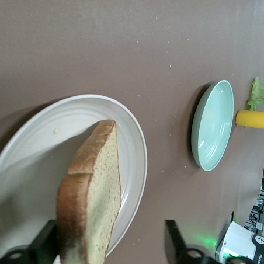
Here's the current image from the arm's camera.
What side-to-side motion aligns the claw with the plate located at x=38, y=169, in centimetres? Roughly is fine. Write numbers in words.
Seven centimetres to the left
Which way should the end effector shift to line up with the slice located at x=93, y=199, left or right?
Left
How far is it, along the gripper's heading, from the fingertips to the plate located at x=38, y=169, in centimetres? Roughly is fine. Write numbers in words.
Five centimetres
